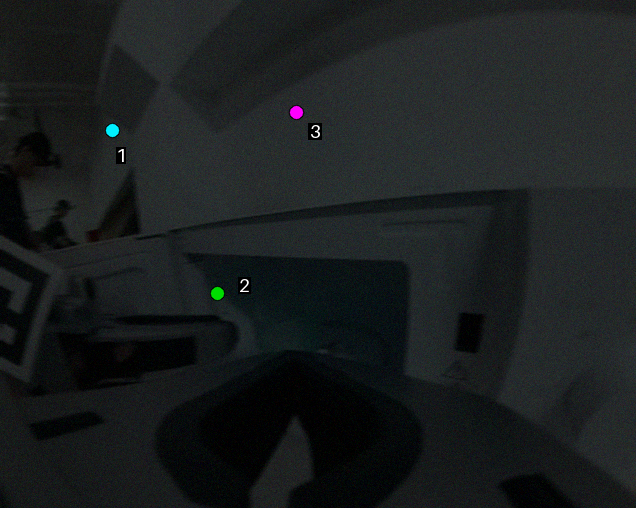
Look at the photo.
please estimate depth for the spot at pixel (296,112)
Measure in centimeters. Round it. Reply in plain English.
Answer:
That's 43 cm.
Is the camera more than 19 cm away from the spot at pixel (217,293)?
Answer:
Yes.
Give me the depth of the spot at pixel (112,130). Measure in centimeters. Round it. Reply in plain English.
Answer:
That's 124 cm.
